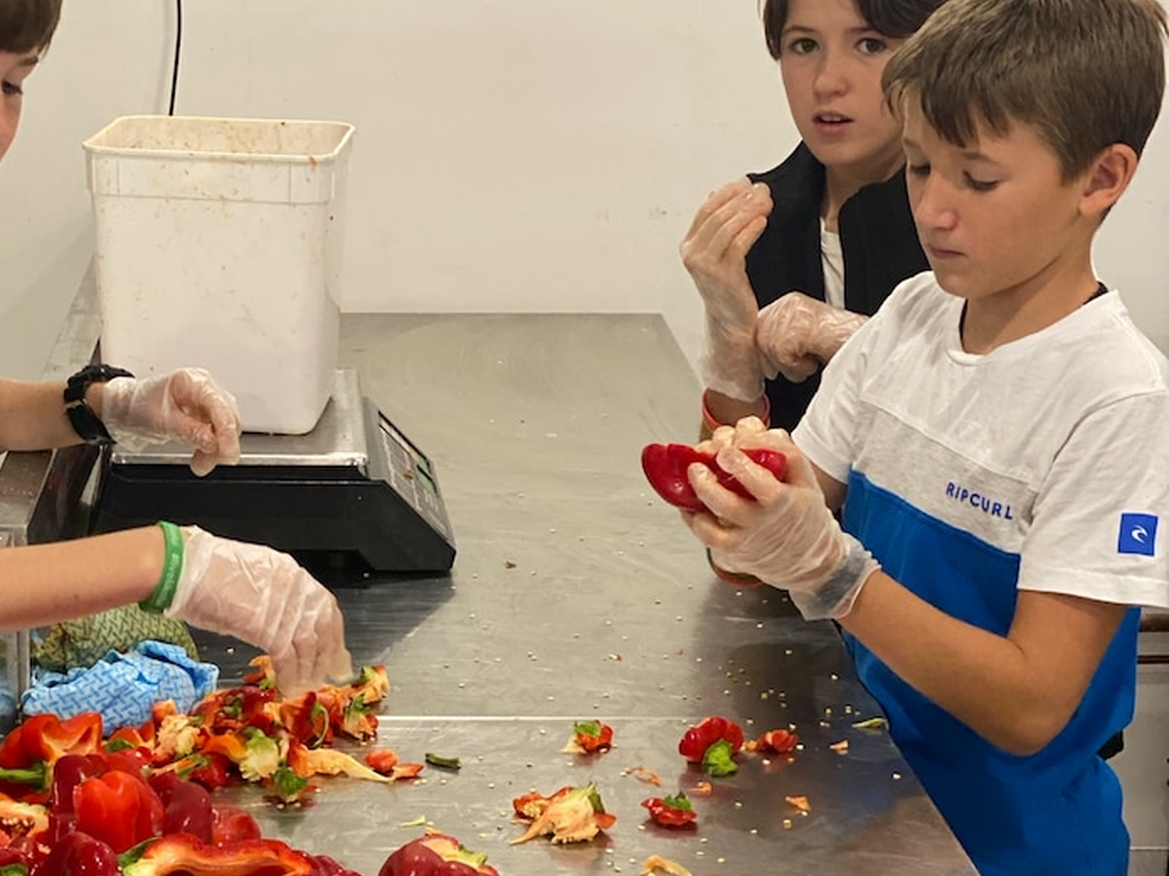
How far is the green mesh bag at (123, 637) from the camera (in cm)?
143.2
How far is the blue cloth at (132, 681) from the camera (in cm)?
135.5
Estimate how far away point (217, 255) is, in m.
1.680
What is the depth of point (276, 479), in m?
1.637
